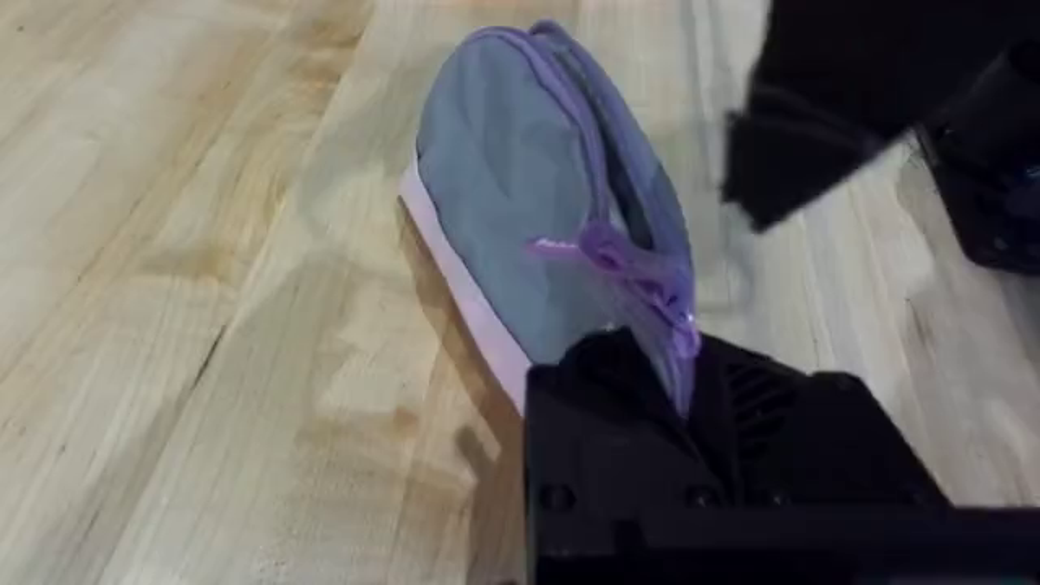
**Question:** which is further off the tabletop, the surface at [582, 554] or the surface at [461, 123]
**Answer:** The surface at [582, 554]

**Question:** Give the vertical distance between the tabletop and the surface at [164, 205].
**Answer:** About 0.000m

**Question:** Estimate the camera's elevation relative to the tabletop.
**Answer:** About 0.232m

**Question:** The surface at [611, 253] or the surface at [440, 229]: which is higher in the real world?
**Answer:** The surface at [611, 253]

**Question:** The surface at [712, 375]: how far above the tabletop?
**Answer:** About 0.114m

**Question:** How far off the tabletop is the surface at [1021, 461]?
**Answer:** About 0.000m

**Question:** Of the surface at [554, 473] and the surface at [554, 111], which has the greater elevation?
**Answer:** The surface at [554, 473]

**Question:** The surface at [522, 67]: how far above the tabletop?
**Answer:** About 0.091m

